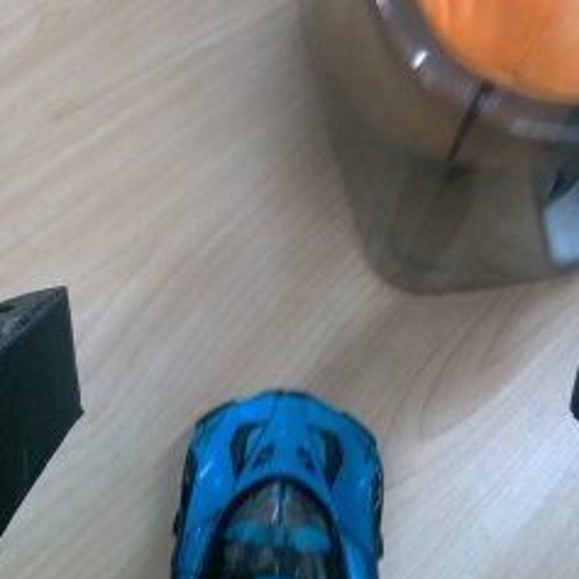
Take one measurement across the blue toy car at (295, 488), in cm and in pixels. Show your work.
Real span: about 6.6 cm
Edges: (182, 488), (382, 488)
Span in the image = 382 - 182 = 200 px
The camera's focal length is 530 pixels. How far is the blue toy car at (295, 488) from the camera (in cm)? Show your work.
Depth = focal length * real span / span in the image = 530 * 6.6 / 200 = 17.5 cm
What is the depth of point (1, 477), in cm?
7.1
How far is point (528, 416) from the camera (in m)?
0.206
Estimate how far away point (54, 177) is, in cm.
24.5
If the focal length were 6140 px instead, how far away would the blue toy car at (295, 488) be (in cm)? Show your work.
Depth = focal length * real span / span in the image = 6140 * 6.6 / 200 = 202.6 cm
